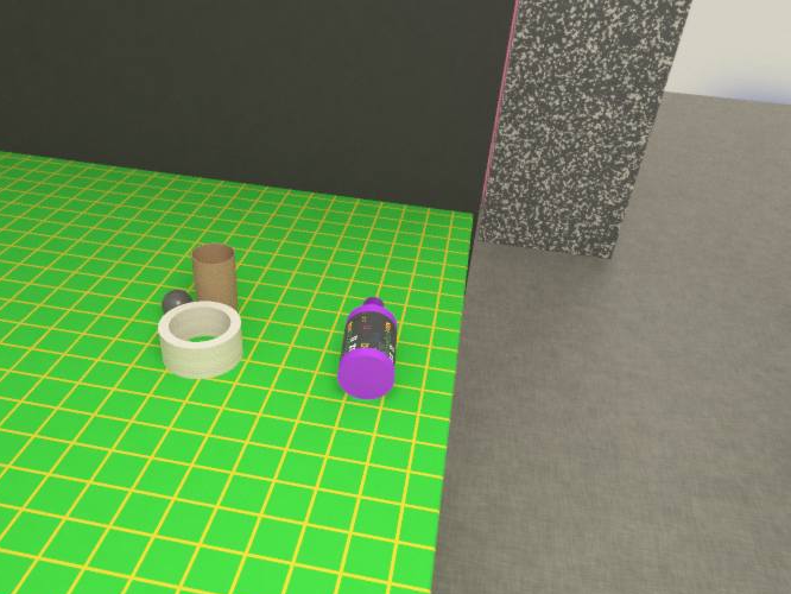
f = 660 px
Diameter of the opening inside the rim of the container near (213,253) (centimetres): 5
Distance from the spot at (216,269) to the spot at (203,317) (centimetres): 7
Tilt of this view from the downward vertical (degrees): 57
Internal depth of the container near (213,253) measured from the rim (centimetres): 10
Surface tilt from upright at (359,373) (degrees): 0
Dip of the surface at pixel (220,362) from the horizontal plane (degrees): 90
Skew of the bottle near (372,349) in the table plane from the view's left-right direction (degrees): 88
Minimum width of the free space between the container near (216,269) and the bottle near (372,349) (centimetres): 16
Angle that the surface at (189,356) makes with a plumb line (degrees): 0
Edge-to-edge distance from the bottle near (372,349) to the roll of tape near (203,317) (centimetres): 13
